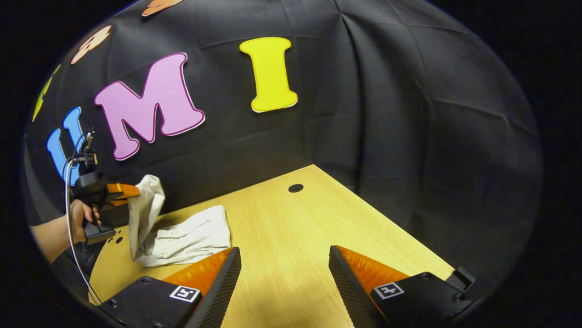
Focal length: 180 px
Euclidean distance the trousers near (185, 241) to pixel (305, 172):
567 mm
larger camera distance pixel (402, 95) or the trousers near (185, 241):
Pixel (402, 95)
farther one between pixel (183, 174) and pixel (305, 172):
Pixel (305, 172)
